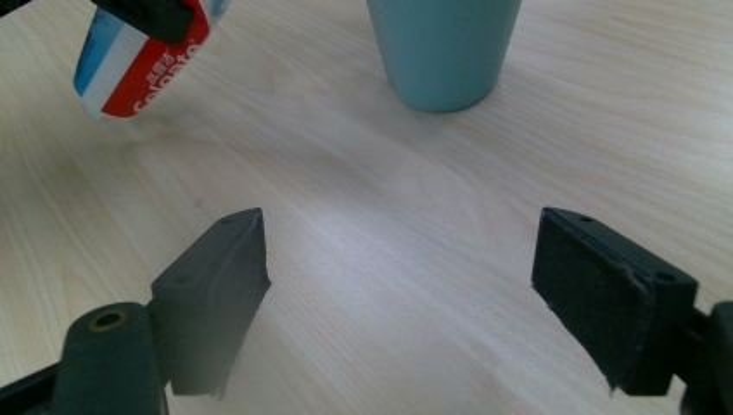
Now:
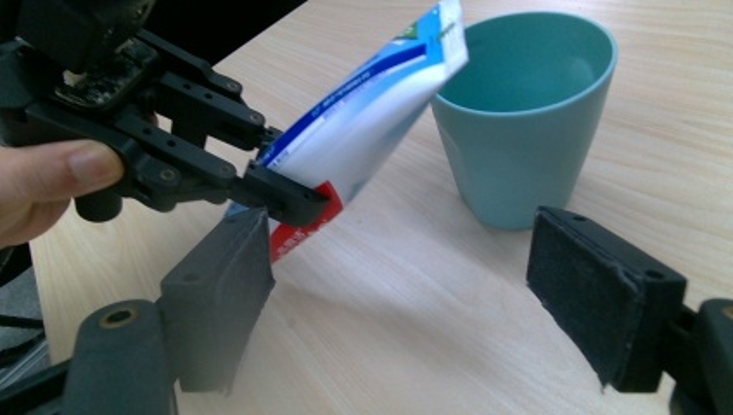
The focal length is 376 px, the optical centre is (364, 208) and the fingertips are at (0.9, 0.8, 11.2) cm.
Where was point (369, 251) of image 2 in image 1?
[288, 134]
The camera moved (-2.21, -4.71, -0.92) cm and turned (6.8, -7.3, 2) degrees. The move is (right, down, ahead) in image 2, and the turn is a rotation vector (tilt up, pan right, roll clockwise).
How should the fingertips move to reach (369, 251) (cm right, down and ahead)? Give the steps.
Same point in image 1: (288, 134)
Lens distortion: small
Corrected for the turn = (288, 134) rotated by (-6.8, 7.3, -2) degrees = (336, 182)
Parallax in y = 182 - 251 = -69 px
Pixels from centre = 182 - 208 = -26 px
Depth = (focal length * move down - pixels from centre * move ahead) / parallax = (376 * (-4.71) - (-26) * (-0.92)) / (-69) = (-1770.96 - 23.92) / (-69) = -1794.88 / (-69) = 26.0 cm
Right of the camera = (x - centre x) * depth / focal length = (369 - 364) * 26.0 / 376 = 0.3 cm
Down from the camera = (y - centre y) * depth / focal length = (251 - 208) * 26.0 / 376 = 3.0 cm
Offset = (right, down, depth) - fingertips = (0.3, 3.0, 26.0) - (0.9, 0.8, 11.2) = (-0.6, 2.2, 14.8) cm
Between the fingers? no
